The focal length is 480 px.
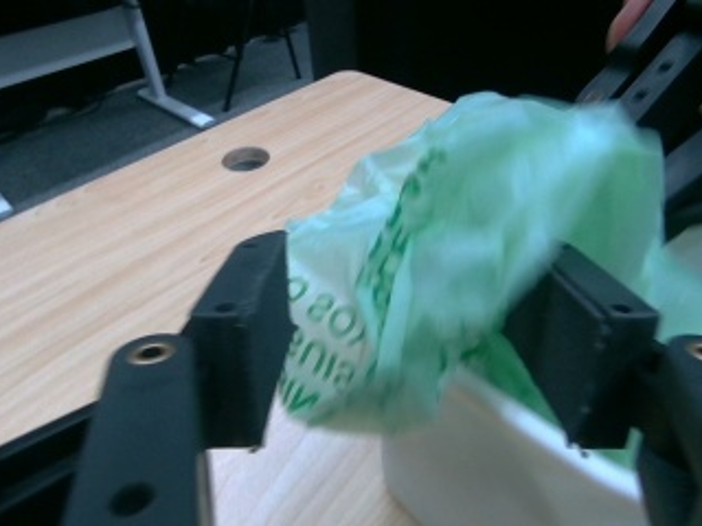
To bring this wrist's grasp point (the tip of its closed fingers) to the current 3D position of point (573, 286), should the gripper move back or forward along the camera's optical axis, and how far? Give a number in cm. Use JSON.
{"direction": "back", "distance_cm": 3.2}

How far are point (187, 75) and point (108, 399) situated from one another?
242.5 cm

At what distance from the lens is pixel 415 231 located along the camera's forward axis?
0.319 ft

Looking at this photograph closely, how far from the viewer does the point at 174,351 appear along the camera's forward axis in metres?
0.071

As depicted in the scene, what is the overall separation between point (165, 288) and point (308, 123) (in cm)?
28.0

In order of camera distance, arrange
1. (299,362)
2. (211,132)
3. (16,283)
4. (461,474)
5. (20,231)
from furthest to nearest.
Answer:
(211,132) → (20,231) → (16,283) → (461,474) → (299,362)

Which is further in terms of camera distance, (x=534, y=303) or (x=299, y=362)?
(x=299, y=362)

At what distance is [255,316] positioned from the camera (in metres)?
0.079

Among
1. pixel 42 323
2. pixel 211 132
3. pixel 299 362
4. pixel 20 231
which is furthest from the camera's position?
pixel 211 132

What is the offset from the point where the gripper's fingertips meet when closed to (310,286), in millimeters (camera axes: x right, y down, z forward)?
(-22, -2, 7)

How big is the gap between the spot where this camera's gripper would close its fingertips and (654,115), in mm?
97

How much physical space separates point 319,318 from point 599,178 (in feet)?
0.224

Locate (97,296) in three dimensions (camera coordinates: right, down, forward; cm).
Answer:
(-19.1, 2.6, 36.3)

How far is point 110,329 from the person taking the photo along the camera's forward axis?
33.9 centimetres

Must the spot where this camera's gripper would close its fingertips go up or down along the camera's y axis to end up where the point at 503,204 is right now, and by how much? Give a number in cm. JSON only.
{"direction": "up", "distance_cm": 1.9}

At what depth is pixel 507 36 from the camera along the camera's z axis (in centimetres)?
110.3

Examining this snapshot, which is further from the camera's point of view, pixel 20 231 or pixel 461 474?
pixel 20 231

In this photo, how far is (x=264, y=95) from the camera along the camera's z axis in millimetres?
2022

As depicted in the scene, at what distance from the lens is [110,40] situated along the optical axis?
1.834 m

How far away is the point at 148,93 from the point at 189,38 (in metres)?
0.328

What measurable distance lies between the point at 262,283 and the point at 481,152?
0.050 metres

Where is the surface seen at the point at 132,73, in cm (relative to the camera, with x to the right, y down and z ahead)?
(-96.4, -84.0, 211.7)

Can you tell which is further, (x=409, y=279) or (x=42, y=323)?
(x=42, y=323)

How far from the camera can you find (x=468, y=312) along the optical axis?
0.093m

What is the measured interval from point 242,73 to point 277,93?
283 millimetres

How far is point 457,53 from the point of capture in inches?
48.27

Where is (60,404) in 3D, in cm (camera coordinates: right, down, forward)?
(-17.9, 8.7, 29.6)
